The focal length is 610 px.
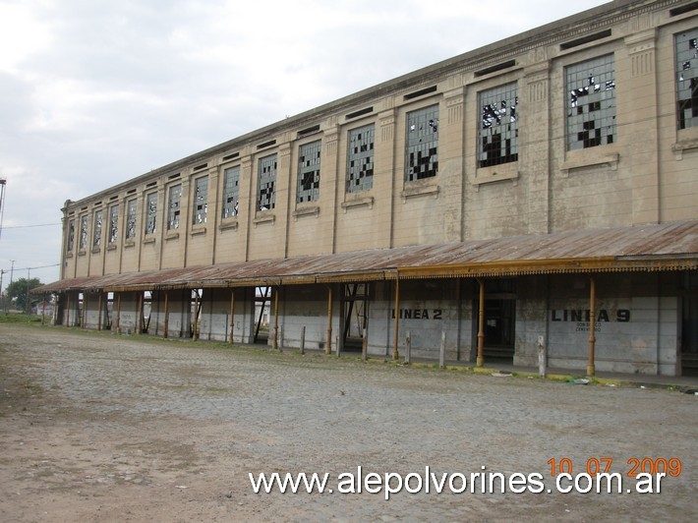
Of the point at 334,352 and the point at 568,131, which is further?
the point at 334,352

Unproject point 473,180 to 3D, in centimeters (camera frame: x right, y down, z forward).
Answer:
(444, -290, 2192)

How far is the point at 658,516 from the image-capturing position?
4609 millimetres

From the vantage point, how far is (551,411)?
9.64m

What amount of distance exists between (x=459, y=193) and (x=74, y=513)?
63.4ft

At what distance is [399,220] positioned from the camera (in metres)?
24.5

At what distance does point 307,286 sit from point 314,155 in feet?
21.7

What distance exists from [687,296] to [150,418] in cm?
1391

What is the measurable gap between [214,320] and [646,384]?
23.7 m

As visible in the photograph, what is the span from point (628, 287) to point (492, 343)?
1000 cm

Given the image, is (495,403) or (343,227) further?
(343,227)

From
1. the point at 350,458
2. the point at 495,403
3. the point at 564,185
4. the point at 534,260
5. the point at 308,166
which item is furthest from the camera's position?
the point at 308,166

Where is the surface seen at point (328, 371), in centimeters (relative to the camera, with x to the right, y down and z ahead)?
(-54, 293, 1641)

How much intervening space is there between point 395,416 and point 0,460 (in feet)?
16.5

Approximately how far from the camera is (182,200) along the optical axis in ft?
128

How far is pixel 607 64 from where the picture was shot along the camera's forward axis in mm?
19094

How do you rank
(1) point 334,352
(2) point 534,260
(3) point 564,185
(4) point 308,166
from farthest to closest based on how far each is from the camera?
1. (4) point 308,166
2. (1) point 334,352
3. (3) point 564,185
4. (2) point 534,260

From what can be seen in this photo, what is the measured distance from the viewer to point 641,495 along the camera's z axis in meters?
5.12

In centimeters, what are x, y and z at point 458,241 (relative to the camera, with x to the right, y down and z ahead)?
(394, -72, 2206)

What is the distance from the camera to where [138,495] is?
189 inches

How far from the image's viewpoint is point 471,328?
2075 centimetres

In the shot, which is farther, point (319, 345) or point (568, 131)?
point (319, 345)

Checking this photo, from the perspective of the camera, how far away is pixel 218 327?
32.8 metres
